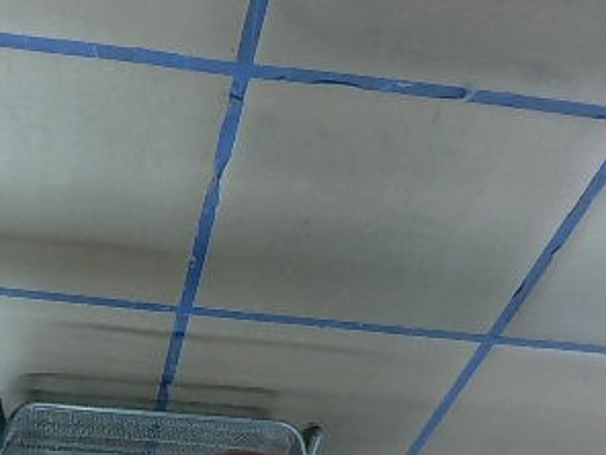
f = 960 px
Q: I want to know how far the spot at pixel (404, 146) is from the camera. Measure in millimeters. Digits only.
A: 561
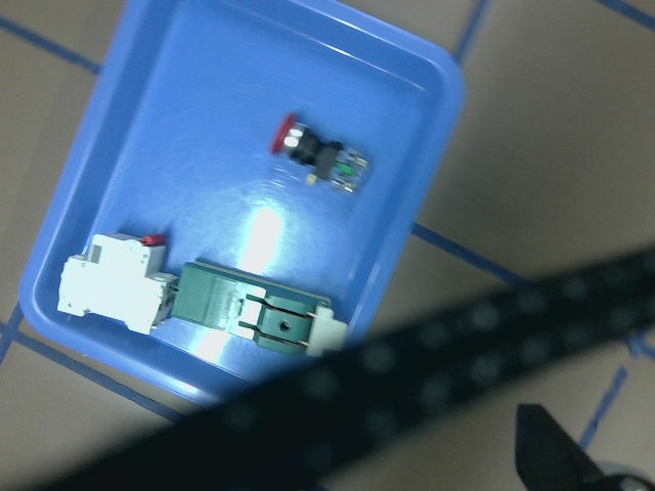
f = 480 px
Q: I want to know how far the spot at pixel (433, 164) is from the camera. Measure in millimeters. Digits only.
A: 355
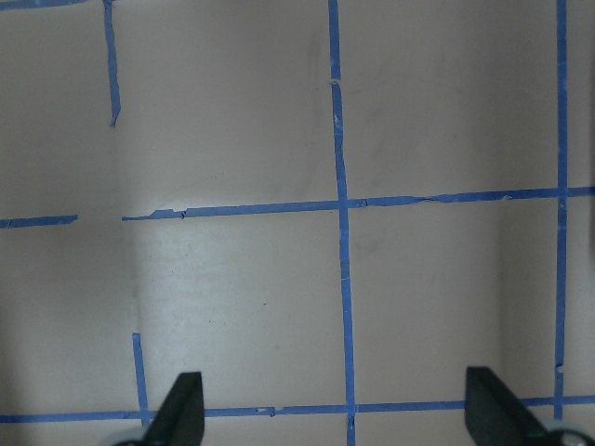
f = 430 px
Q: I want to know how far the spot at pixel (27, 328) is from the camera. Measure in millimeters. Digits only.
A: 474
